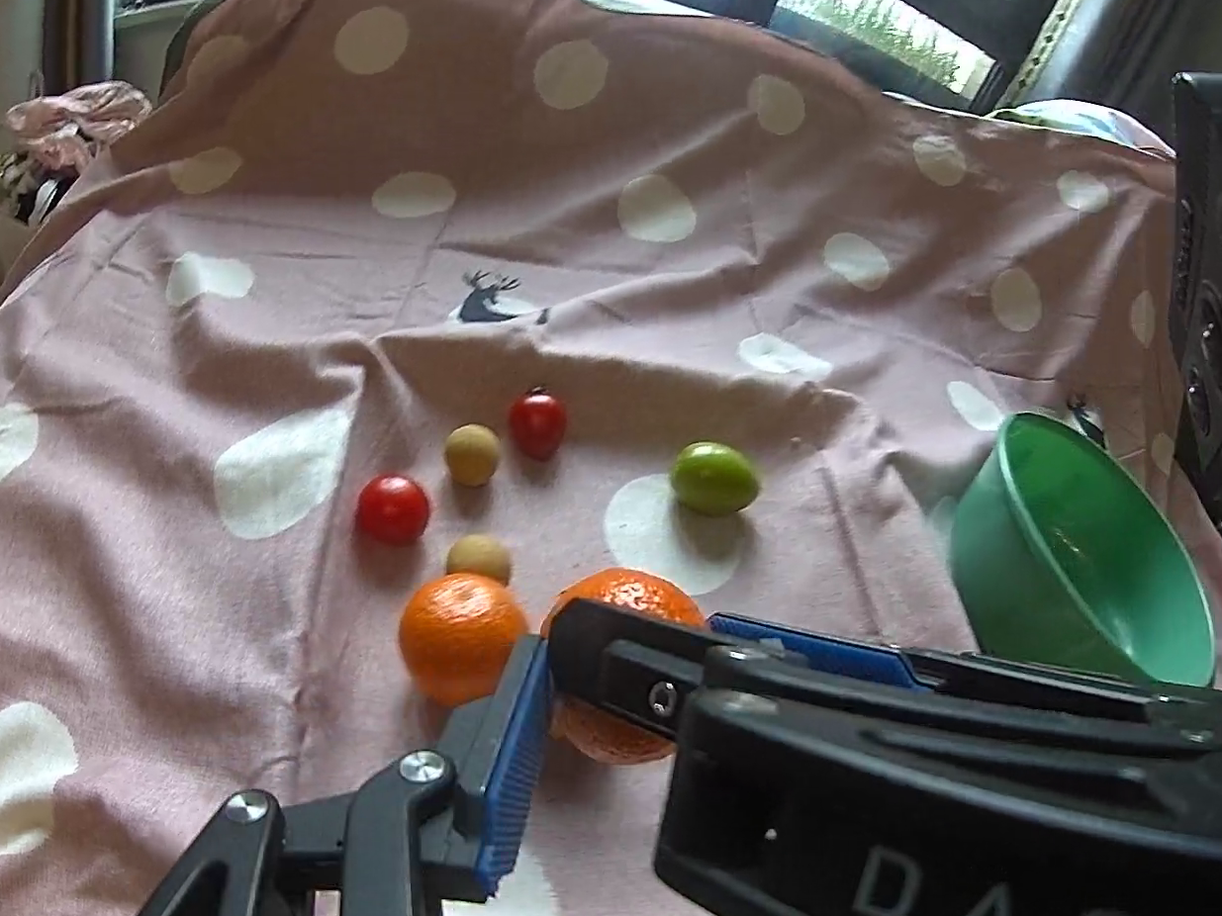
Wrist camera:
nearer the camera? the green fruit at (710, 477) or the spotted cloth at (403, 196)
the green fruit

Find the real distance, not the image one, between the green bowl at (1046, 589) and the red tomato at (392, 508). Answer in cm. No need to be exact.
~28 cm

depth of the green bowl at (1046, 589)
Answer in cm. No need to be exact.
~23 cm

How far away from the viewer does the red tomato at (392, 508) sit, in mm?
~222 mm

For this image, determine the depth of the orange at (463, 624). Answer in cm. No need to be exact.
~18 cm

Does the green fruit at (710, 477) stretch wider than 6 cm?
no

